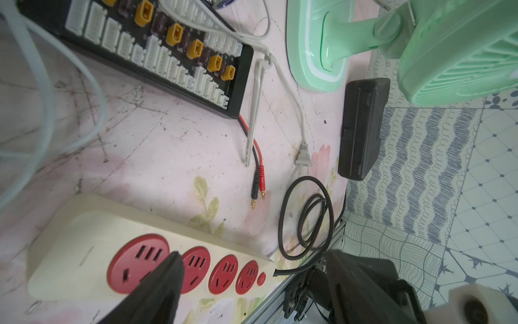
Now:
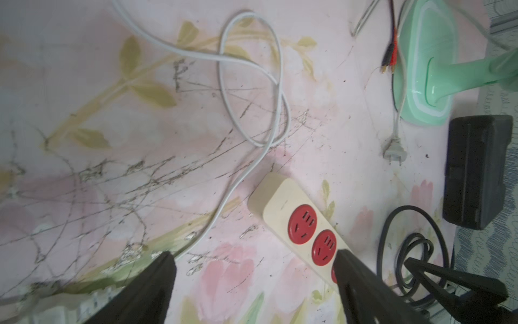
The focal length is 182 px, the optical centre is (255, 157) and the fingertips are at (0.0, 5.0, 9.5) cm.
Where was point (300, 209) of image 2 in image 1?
[131, 247]
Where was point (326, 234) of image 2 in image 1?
[192, 254]
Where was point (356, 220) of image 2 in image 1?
[250, 206]
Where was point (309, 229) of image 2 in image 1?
[155, 264]
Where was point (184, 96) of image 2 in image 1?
out of view
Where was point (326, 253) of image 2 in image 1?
[195, 274]
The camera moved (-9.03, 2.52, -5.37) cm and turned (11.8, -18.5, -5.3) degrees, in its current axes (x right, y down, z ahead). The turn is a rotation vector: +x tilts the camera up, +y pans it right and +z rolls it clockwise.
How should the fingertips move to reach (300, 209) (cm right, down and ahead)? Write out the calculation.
Same point in image 1: (131, 247)
Lens distortion: small
With the camera's turn undone = (131, 247) rotated by (-11.8, 18.5, 5.3) degrees = (186, 270)
Parallax in x = 186 - 300 = -114 px
Pixels from centre = 186 - 255 = -69 px
Depth = (focal length · move right - pixels from centre · move ahead) / parallax = (182 · (-9.03) - (-69) · (-5.37)) / (-114) = (-1643.46 - 370.53) / (-114) = -2013.99 / (-114) = 17.7 cm
Right of the camera ≈ 4.4 cm
Down from the camera ≈ 4.7 cm
Offset = (right, down, depth) - fingertips = (4.4, 4.7, 17.7) - (0.0, 5.0, 9.5) = (4.4, -0.3, 8.2) cm
Between the fingers? no
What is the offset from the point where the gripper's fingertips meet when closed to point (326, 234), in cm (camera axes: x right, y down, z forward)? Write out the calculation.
Same point in image 1: (192, 254)
Lens distortion: small
With the camera's turn undone = (192, 254) rotated by (-11.8, 18.5, 5.3) degrees = (238, 295)
Parallax in x = 238 - 326 = -88 px
Pixels from centre = 238 - 255 = -17 px
Depth = (focal length · move right - pixels from centre · move ahead) / parallax = (182 · (-9.03) - (-17) · (-5.37)) / (-88) = (-1643.46 - 91.29) / (-88) = -1734.75 / (-88) = 19.7 cm
Right of the camera ≈ 7.7 cm
Down from the camera ≈ 7.8 cm
Offset = (right, down, depth) - fingertips = (7.7, 7.8, 19.7) - (0.0, 5.0, 9.5) = (7.7, 2.8, 10.2) cm
Between the fingers? no
